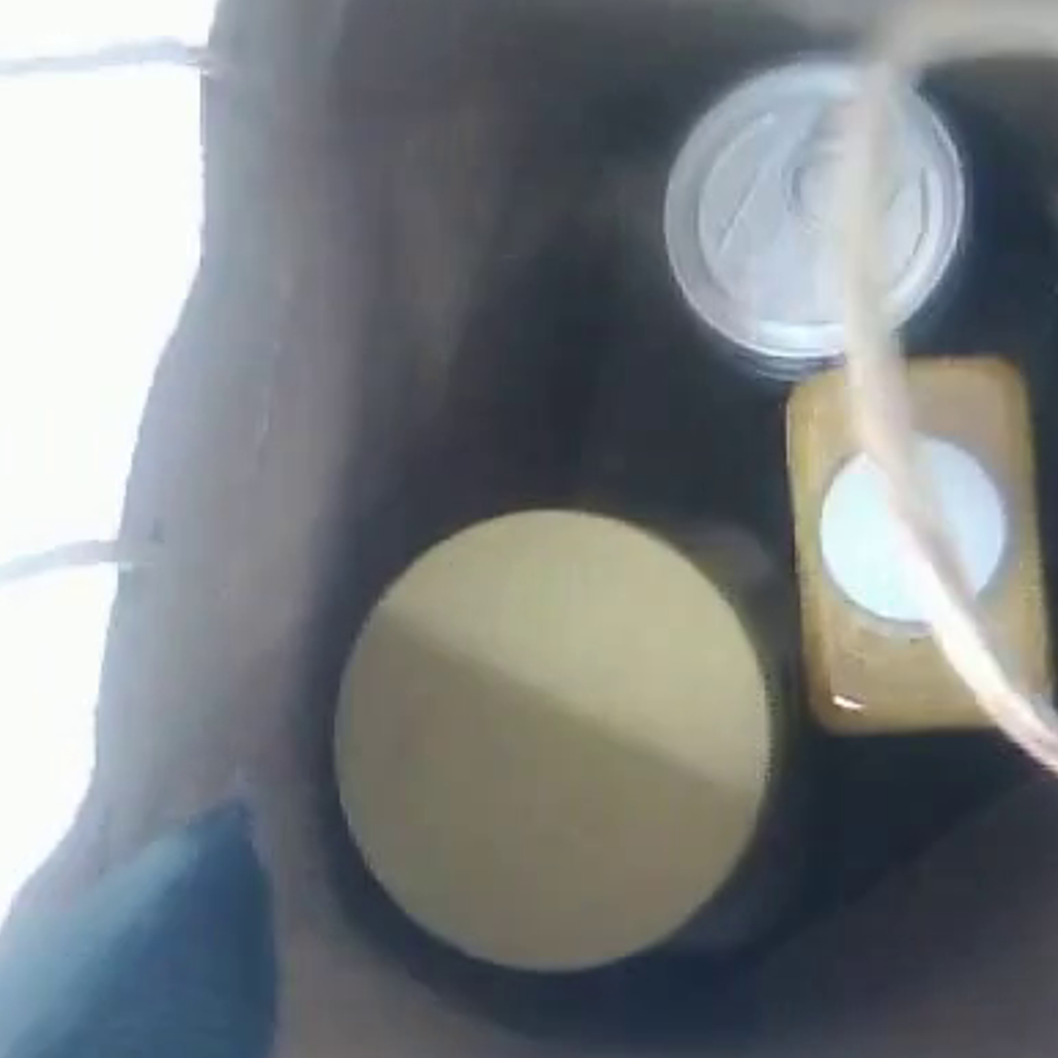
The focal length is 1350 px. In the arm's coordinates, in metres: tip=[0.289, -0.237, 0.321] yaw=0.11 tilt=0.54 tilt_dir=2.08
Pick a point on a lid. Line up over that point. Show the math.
Lid: at (555, 722)
Spot straight below the gripper: (882, 788)
Error right in the picture ≈ -0.056 m
Error up in the picture ≈ 0.017 m
Picture right, in the arm's axes = (cos(yaw), sin(yaw)) = (cos(0.11), sin(0.11)) = (0.994, 0.110)
Picture up, in the arm's axes = (-sin(yaw), cos(yaw)) = (-0.110, 0.994)
Move = error right × picture right + error up × picture up = -0.056 × (0.994, 0.110) + 0.017 × (-0.110, 0.994) = (-0.058, 0.011) m
Target = tip + move = (0.289, -0.237) + (-0.058, 0.011) = (0.231, -0.226) m
Distance to move = √((-0.058)² + 0.011²) = 0.059 m
Lined up before the move (within 0.02 m)? 0.059 ≥ 0.02, so no
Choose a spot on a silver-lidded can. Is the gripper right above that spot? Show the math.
Silver-lidded can: at (752, 215)
Spot straight below the gripper: (882, 788)
Error right in the picture ≈ -0.021 m
Error up in the picture ≈ 0.132 m
Picture right, in the arm's axes = (cos(yaw), sin(yaw)) = (cos(0.11), sin(0.11)) = (0.994, 0.110)
Picture up, in the arm's axes = (-sin(yaw), cos(yaw)) = (-0.110, 0.994)
Move = error right × picture right + error up × picture up = -0.021 × (0.994, 0.110) + 0.132 × (-0.110, 0.994) = (-0.035, 0.129) m
Target = tip + move = (0.289, -0.237) + (-0.035, 0.129) = (0.254, -0.108) m
Distance to move = √((-0.035)² + 0.129²) = 0.134 m
Lined up (within 0.02 m)? 0.134 ≥ 0.02, so no
